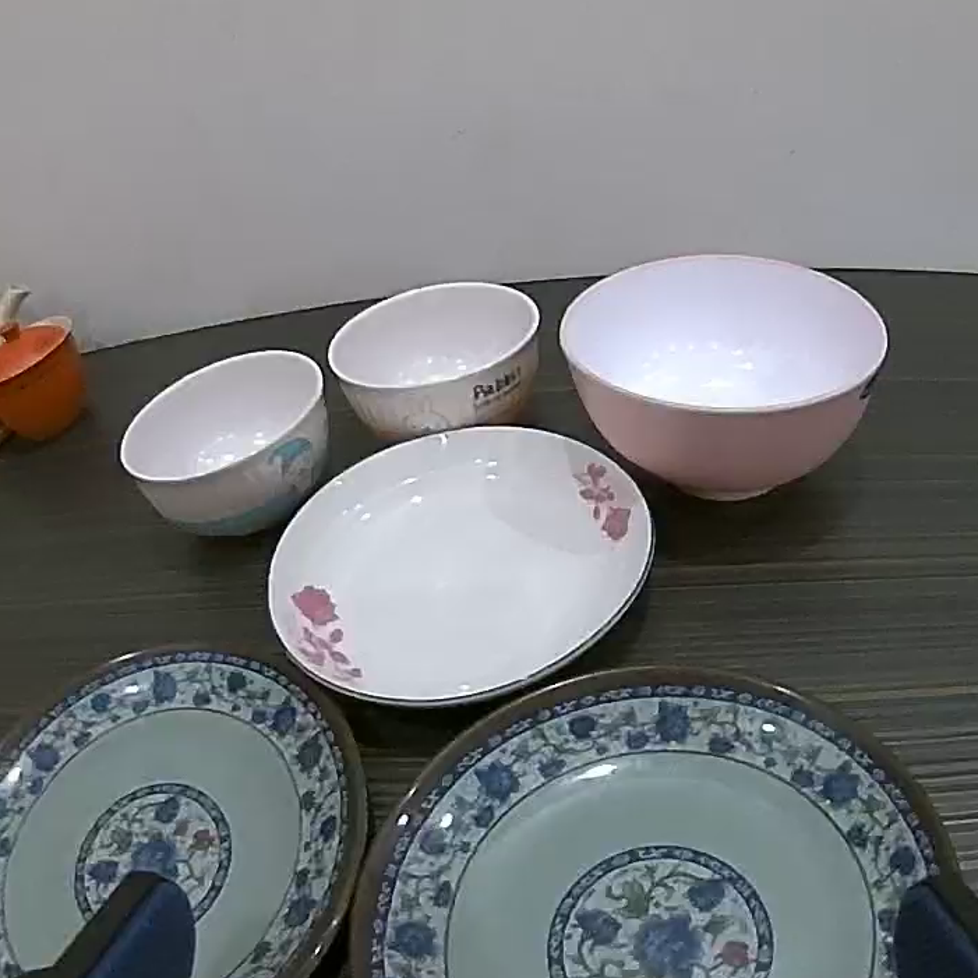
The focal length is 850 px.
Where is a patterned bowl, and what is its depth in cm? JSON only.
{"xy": [730, 373], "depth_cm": 38.7}
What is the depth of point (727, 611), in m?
0.329
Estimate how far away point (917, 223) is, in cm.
45.7
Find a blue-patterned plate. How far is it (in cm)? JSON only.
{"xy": [628, 914], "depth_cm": 25.2}
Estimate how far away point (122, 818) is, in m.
0.297
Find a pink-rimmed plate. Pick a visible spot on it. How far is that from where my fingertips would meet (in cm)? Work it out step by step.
Where the fingertips would meet: at (548, 849), depth ≈ 12.9 cm
Pink-rimmed plate: at (451, 568), depth ≈ 35.7 cm
Forward = object depth − fingertip depth = 35.7 − 12.9 = 22.8 cm
Right of the fingertips ≈ -3.9 cm
Down from the fingertips ≈ -5.6 cm
Distance = √(forward² + right² + down²) = √(22.8² + (-3.9)² + (-5.6)²) = 23.8 cm
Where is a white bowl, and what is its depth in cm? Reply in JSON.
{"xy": [225, 429], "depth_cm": 41.8}
